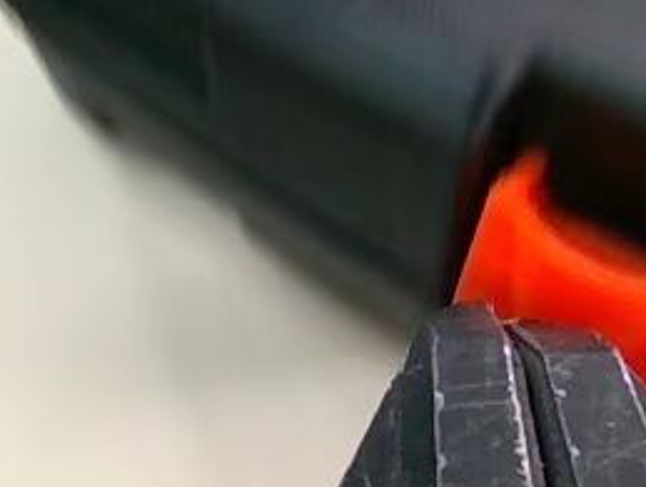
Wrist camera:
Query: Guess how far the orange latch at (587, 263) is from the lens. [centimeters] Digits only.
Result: 9.9
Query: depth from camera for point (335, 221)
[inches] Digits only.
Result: 5.2
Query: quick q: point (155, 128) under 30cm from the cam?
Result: yes
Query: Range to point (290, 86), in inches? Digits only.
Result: 4.8
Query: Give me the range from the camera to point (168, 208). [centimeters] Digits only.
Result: 16.8
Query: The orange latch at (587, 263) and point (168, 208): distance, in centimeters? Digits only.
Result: 8.6
